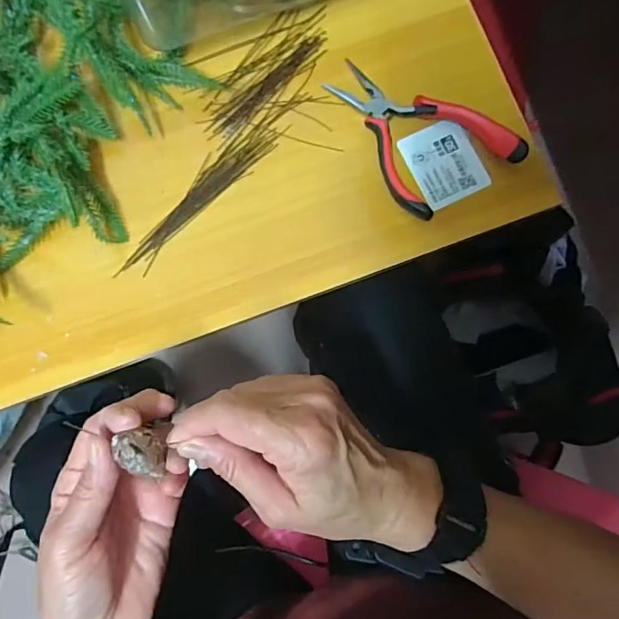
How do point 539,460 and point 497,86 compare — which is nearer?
point 497,86

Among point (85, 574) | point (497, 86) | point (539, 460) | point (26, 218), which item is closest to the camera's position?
point (85, 574)

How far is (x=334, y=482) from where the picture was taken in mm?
223

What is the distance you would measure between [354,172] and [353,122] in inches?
1.50

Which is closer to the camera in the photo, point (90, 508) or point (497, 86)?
point (90, 508)

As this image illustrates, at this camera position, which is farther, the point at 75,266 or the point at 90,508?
the point at 75,266

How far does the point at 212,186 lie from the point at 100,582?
25.7 centimetres

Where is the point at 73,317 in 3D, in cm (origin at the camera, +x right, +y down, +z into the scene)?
(-16.8, 0.5, 32.6)

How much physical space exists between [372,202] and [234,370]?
0.553m

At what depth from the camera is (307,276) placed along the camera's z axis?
34.5 cm

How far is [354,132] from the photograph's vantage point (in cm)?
34.9

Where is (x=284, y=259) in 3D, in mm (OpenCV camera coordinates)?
(-19, -37, 346)

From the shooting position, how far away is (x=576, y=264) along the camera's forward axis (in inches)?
33.14

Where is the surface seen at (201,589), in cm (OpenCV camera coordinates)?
(-9.8, 25.2, 41.7)

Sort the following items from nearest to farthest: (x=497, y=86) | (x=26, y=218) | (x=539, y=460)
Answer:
(x=26, y=218), (x=497, y=86), (x=539, y=460)

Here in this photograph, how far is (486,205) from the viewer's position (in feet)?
1.153

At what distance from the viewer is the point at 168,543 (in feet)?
0.883

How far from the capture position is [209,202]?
13.50 inches

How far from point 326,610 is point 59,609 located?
0.193 metres

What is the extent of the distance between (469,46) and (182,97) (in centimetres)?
21.8

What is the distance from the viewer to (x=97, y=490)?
0.231 m

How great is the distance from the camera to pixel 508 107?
355 millimetres

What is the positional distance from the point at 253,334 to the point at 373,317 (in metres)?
0.473
